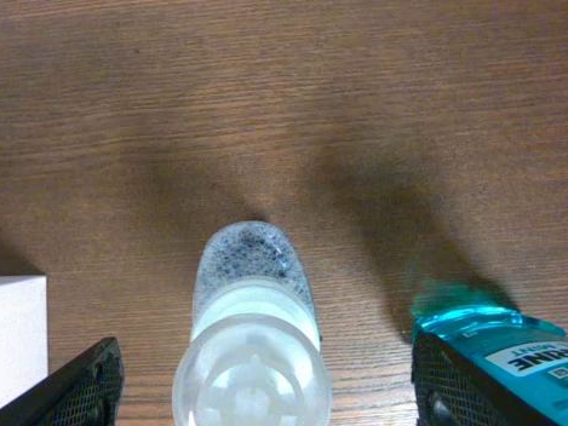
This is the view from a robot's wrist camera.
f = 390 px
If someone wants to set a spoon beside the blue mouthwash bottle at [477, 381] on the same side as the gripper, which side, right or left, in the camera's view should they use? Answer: left
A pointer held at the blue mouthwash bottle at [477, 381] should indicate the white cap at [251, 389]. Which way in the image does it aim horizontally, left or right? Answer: left
